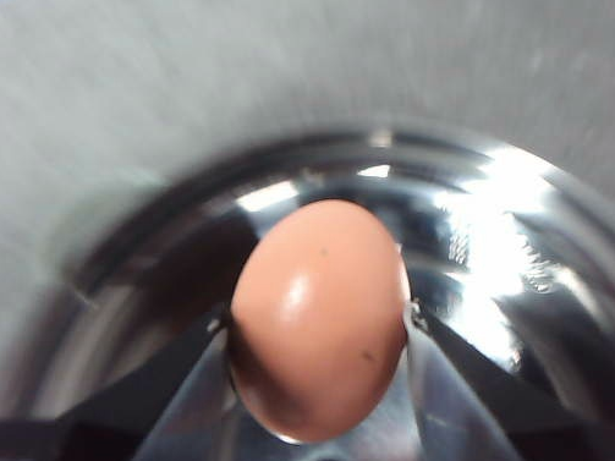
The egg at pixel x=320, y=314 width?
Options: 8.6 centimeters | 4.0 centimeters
4.0 centimeters
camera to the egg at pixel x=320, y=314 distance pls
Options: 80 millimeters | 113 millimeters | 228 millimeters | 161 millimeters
113 millimeters
